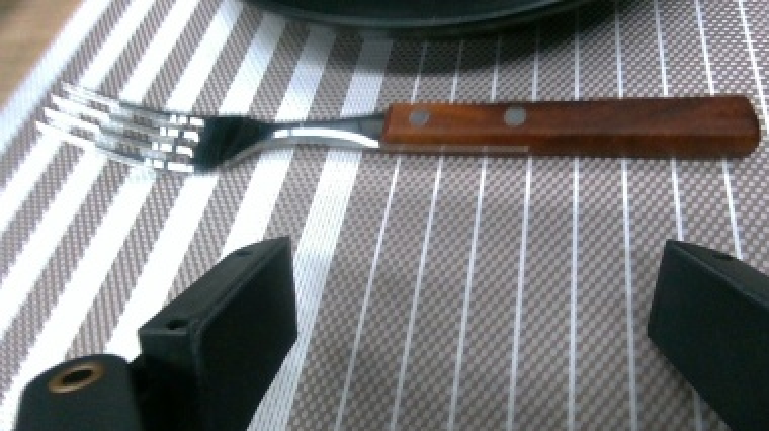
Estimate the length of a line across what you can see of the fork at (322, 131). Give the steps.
Real span ≈ 23.3 cm
Endpoints: (39, 126), (757, 139)
Span in the image = √((757 - 39)² + (139 - 126)²) = 718 px
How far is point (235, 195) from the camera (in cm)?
13.4
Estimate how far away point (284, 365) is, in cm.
10.8
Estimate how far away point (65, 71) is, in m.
0.17
